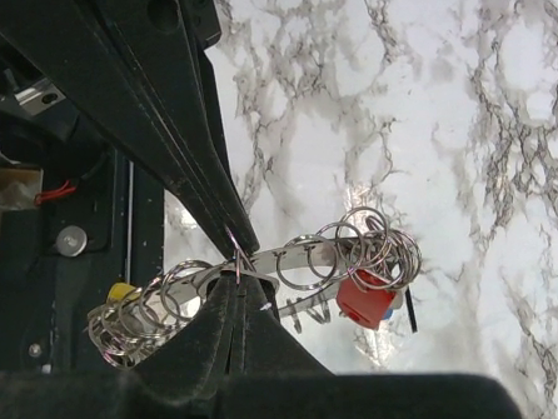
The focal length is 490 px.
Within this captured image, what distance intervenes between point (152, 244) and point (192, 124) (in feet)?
1.07

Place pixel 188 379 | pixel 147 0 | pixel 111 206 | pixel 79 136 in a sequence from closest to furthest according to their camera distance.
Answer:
pixel 188 379 < pixel 147 0 < pixel 79 136 < pixel 111 206

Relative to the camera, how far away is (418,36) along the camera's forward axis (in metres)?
0.49

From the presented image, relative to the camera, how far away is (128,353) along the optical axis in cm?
17.9

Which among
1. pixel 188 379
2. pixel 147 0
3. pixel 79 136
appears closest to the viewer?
pixel 188 379

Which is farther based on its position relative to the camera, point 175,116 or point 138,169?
point 138,169

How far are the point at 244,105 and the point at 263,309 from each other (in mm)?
395

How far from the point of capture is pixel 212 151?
14.5cm

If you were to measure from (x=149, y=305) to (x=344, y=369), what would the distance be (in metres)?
0.26

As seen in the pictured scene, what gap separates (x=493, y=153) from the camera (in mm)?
444

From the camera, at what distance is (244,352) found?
0.288 feet

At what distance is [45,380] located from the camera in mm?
33

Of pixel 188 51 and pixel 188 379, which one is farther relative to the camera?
pixel 188 51

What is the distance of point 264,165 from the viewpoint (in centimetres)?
46.1

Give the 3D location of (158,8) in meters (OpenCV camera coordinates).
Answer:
(-0.031, -0.052, 0.126)

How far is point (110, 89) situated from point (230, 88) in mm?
377

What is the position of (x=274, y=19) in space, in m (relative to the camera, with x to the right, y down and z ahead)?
(-0.005, -0.199, 0.518)

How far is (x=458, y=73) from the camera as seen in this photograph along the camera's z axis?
0.47 m

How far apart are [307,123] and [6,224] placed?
306 millimetres

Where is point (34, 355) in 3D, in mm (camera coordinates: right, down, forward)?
(-214, 128, 415)

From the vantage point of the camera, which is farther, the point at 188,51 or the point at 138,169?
the point at 138,169

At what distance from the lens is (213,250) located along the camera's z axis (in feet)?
1.43

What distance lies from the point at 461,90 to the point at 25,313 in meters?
0.45
